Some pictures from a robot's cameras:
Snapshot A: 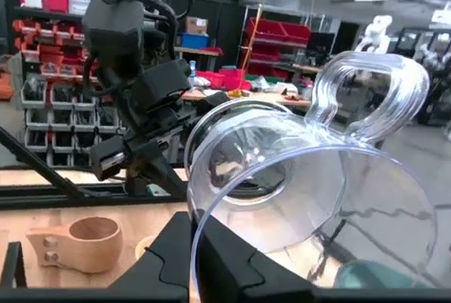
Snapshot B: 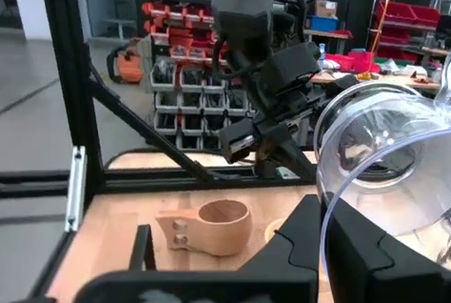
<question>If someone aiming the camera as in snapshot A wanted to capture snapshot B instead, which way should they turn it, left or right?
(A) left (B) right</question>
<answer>(A)</answer>
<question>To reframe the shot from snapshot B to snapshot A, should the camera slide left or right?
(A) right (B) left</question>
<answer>(A)</answer>
